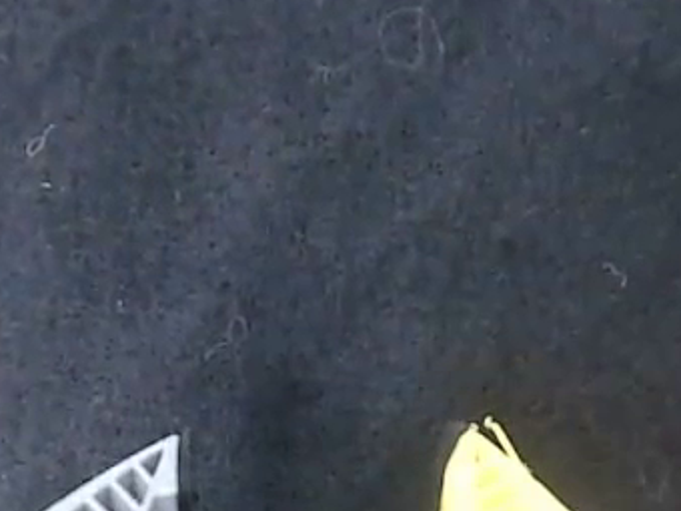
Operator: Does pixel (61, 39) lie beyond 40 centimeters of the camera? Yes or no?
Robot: No
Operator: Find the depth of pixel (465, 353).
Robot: It's roughly 0.140 meters from the lens.
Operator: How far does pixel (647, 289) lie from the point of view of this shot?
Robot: It's about 0.140 meters away.
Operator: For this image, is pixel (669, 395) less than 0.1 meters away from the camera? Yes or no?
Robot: No
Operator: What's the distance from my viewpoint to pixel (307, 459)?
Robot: About 0.139 meters.
